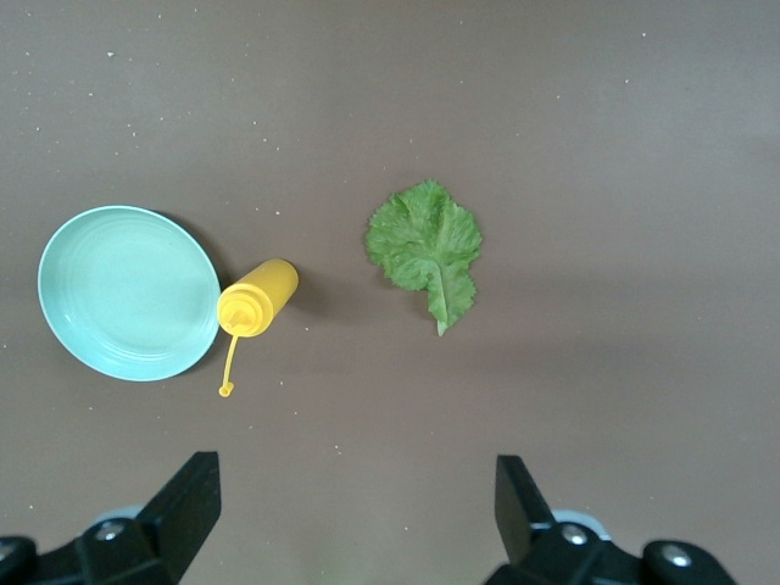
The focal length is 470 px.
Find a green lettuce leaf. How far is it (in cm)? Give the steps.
Location: (423, 238)
Endpoints: (387, 200), (473, 294)
Size in the image = √((473 − 387)² + (294 − 200)²) = 127 px
Real size ≈ 14.2 cm
Depth = focal length × real size ÷ size in the image = 470 × 14.2 ÷ 127 = 52.6 cm
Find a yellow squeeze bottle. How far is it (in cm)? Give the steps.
Location: (250, 304)
Endpoints: (217, 305), (260, 332)
Size in the image = √((260 − 217)² + (332 − 305)²) = 51 px
Real size ≈ 4.2 cm
Depth = focal length × real size ÷ size in the image = 470 × 4.2 ÷ 51 = 38.7 cm
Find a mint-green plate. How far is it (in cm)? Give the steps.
Location: (128, 287)
Endpoints: (129, 207), (129, 379)
Size in the image = 379 − 207 = 172 px
Real size ≈ 19.6 cm
Depth = focal length × real size ÷ size in the image = 470 × 19.6 ÷ 172 = 53.6 cm
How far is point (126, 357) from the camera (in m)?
0.544
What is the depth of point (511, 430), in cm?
58.7
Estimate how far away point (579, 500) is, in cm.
61.4
